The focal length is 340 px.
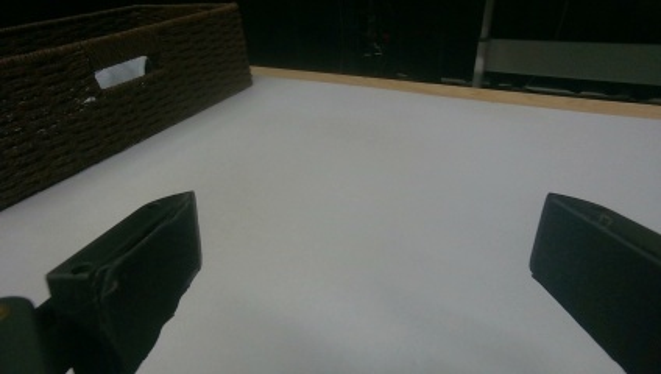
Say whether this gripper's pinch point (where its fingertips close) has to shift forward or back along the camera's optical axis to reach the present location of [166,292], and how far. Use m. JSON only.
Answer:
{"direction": "back", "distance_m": 0.040}

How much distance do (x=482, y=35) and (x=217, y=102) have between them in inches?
57.74

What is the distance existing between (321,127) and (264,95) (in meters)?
0.150

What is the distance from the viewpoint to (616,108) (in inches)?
16.43

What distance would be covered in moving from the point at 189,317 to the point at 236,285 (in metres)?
0.033

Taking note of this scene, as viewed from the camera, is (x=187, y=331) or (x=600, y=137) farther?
(x=600, y=137)

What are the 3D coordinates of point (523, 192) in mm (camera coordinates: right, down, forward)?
(156, 5, 272)

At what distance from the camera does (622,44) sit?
1342 mm

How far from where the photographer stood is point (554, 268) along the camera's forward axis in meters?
0.082

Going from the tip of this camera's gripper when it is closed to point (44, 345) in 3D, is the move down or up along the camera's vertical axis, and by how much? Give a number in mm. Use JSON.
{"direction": "down", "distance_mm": 18}

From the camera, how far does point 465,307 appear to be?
0.194 m

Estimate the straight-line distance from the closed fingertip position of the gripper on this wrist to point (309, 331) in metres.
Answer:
0.112

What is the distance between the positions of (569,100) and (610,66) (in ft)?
4.332

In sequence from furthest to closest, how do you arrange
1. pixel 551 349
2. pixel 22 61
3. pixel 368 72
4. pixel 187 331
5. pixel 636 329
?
pixel 368 72 → pixel 22 61 → pixel 187 331 → pixel 551 349 → pixel 636 329

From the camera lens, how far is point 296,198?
29.3cm

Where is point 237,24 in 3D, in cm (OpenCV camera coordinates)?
(-13.4, -23.7, 49.1)

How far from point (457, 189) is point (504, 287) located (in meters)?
0.099

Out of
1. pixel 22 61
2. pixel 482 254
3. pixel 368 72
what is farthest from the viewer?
pixel 368 72

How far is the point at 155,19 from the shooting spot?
23.13 inches

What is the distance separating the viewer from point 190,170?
348mm

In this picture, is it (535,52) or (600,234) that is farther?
(535,52)

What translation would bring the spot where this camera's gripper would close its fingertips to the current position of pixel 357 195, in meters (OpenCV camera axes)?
(0.015, 0.001, 0.177)

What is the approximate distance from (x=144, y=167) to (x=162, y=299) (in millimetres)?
337

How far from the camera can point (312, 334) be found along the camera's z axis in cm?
19.1

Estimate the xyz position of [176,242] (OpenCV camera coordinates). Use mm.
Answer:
(-34, 13, 76)

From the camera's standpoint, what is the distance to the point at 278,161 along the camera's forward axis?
1.141 feet

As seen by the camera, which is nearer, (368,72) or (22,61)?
(22,61)
